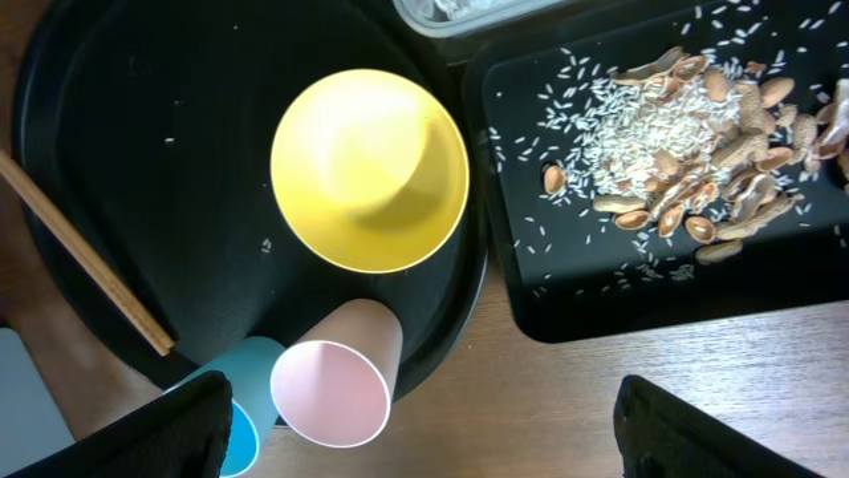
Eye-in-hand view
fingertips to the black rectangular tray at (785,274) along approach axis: 168 millimeters.
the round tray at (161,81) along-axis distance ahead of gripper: 253 millimeters.
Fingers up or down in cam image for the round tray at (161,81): Up.
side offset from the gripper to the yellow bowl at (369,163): 37 millimeters left.
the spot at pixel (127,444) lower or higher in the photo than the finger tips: Lower.
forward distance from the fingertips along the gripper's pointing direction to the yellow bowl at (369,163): 218 millimeters.
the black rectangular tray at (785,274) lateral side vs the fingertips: Right.
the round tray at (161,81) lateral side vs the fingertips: Left.
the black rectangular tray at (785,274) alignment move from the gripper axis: 232 millimeters right / 63 millimeters down.
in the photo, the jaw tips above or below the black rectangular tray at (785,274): Below.
